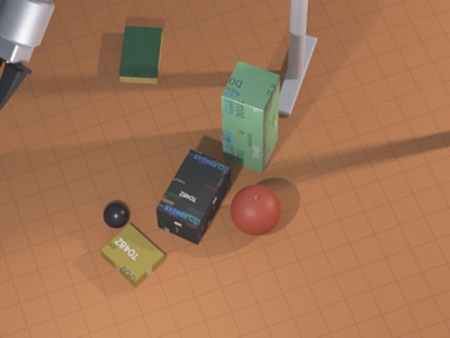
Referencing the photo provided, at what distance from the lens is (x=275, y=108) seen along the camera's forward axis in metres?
2.329

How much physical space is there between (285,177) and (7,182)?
0.463 m

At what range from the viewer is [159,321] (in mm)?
2298

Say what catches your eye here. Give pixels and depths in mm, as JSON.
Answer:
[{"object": "sponge", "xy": [140, 54], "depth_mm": 2497}]

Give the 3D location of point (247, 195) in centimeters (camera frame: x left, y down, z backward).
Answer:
(-3.6, 4.2, -231.5)

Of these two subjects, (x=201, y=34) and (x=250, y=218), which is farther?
(x=201, y=34)

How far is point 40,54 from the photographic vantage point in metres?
2.528

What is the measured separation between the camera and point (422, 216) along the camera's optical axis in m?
2.375

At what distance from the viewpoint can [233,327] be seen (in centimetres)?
229.1

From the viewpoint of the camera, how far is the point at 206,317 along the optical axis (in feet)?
7.543

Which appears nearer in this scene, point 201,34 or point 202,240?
point 202,240

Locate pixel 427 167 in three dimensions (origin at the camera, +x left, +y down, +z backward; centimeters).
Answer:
(-33.6, -0.2, -241.6)

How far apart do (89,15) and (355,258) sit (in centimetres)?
65.0

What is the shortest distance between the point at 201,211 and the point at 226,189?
96 millimetres

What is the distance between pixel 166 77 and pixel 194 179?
24.8 cm

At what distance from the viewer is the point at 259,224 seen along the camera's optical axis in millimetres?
2308

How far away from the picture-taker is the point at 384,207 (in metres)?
2.384

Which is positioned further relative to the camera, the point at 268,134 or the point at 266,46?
the point at 266,46
